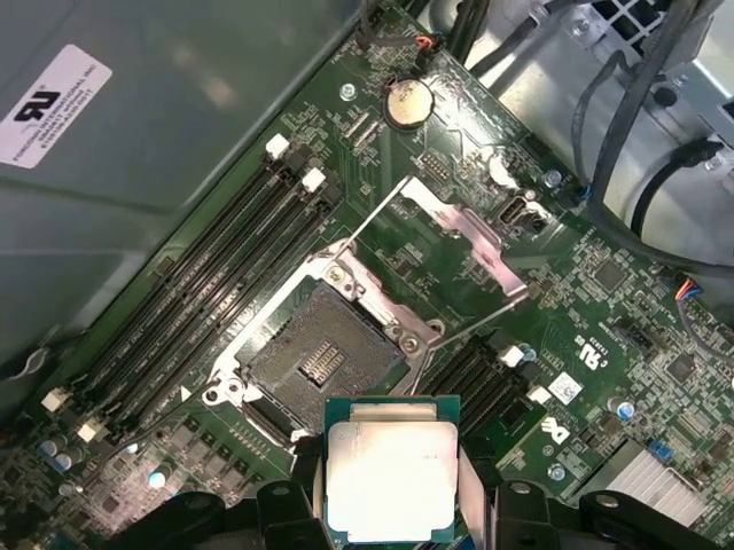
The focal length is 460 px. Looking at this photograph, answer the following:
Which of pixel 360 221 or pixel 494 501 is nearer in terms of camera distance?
pixel 494 501

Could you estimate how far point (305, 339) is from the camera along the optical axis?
0.211m

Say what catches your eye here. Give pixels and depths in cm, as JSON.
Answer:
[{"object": "bare socket", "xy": [315, 355], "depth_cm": 21.3}, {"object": "green motherboard", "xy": [596, 298], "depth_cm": 21.6}, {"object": "cpu", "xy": [390, 460], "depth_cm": 14.3}]

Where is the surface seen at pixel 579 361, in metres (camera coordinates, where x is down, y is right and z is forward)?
(0.039, 0.103, 0.218)

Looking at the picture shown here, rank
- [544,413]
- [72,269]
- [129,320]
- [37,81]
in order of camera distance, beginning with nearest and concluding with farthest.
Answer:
[37,81]
[72,269]
[544,413]
[129,320]

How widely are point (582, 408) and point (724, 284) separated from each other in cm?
9.7

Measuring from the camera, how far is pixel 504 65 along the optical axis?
0.724 feet

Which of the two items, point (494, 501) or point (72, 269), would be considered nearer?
point (494, 501)

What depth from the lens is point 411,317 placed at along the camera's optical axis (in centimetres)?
20.1

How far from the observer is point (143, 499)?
22.0 centimetres

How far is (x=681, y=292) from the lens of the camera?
19.7 cm

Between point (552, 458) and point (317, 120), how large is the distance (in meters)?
0.198

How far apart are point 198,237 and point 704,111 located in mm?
196

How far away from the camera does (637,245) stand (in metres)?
0.205

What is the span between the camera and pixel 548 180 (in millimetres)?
210

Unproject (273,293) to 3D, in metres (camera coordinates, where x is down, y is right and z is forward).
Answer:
(0.006, -0.044, 0.212)

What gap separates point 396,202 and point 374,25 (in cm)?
7.6

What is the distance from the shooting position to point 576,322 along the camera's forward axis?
0.217 metres
